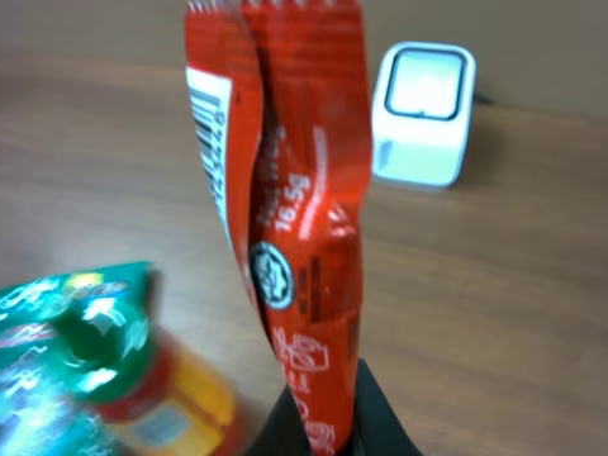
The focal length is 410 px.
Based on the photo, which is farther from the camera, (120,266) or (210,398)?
(120,266)

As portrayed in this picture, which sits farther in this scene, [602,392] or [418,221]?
[418,221]

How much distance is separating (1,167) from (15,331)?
0.255m

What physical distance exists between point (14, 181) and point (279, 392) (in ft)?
1.289

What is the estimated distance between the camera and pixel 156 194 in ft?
1.448

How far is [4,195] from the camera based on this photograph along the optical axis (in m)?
0.465

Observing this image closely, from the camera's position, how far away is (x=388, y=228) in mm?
378

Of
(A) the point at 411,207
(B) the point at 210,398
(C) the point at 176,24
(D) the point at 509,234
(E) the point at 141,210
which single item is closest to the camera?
(B) the point at 210,398

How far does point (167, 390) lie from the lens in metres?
0.186

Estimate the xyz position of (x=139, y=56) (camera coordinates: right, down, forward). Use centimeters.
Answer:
(-23.3, -24.5, 60.1)

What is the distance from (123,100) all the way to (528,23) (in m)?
0.494

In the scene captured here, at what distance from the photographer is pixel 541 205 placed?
0.374m

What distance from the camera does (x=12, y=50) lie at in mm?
679

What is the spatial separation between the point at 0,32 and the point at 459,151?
71.1 centimetres

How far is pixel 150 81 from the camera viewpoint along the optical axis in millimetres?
581

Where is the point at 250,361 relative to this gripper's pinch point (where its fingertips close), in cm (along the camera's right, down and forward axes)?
(-4.7, 6.7, 22.1)

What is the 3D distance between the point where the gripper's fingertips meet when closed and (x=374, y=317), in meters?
0.239

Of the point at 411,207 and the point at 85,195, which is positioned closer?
the point at 411,207

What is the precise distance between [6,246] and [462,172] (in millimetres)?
458

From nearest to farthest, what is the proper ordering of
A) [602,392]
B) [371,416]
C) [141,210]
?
[371,416], [602,392], [141,210]

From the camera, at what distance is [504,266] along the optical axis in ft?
1.112

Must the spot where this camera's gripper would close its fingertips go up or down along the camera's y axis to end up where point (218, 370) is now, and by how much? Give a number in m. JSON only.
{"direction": "down", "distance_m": 0.073}

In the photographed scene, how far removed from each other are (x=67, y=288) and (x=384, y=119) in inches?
12.31

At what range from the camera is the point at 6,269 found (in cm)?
40.0

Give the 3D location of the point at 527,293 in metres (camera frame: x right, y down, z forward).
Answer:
(0.183, 0.053, 0.322)

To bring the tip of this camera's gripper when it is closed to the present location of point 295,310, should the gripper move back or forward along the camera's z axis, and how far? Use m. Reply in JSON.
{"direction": "back", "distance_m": 0.038}

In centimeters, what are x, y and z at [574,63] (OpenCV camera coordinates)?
(28.6, -17.3, 41.0)
